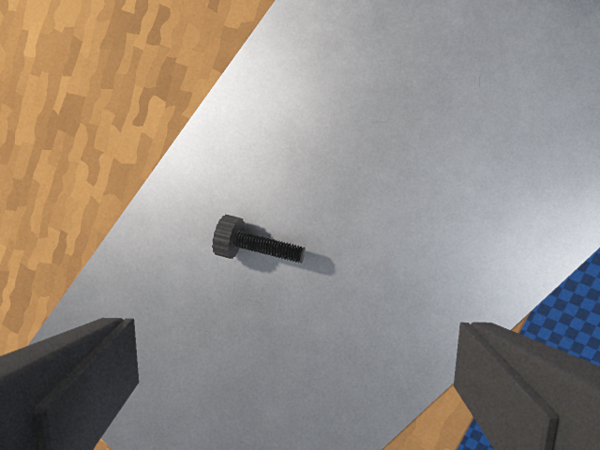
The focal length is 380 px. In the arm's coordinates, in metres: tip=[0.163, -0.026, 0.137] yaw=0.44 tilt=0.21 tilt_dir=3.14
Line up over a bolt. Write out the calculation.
Bolt: pixel (236, 238)
Spot straight below the gripper: (346, 244)
Gap right in the picture ≈ -0.072 m
Gap up in the picture ≈ 0.004 m
Picture right, in the arm's axes = (cos(yaw), sin(yaw)) = (cos(0.44), sin(0.44)) = (0.905, 0.426)
Picture up, in the arm's axes = (-sin(yaw), cos(yaw)) = (-0.426, 0.905)
Move = gap right * picture right + gap up * picture up = -0.072 * (0.905, 0.426) + 0.004 * (-0.426, 0.905) = (-0.067, -0.027) m
Goal = tip + move = (0.163, -0.026) + (-0.067, -0.027) = (0.096, -0.053) m
Distance to move = sqrt((-0.067)^2 + (-0.027)^2) = 0.072 m
Lined up already (within 0.02 m)? 0.072 >= 0.02, so no
